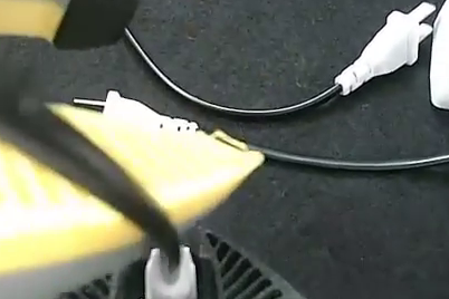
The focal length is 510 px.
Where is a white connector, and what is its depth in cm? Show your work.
Position in the image: (393, 48)
Edges: (365, 82), (430, 4)
Size in the image = sqrt((430 - 365)**2 + (82 - 4)**2) = 102 px
Actual size ~ 4.4 cm
Depth = focal length * actual size / size in the image = 510 * 4.4 / 102 = 22.0 cm
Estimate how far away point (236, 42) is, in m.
0.235
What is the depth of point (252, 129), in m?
0.214
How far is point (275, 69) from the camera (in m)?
0.227
